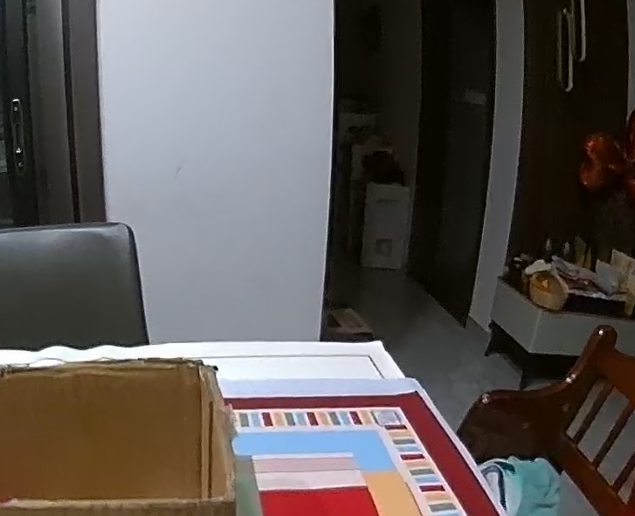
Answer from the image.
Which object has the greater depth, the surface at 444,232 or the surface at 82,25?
the surface at 444,232
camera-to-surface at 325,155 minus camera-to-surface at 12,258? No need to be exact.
roughly 0.6m
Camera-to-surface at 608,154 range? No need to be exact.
roughly 2.3m
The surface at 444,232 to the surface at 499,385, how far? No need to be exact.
roughly 1.2m
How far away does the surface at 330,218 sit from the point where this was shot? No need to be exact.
roughly 1.5m
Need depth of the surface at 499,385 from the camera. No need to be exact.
roughly 2.3m
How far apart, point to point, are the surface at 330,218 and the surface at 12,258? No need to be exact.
roughly 0.8m
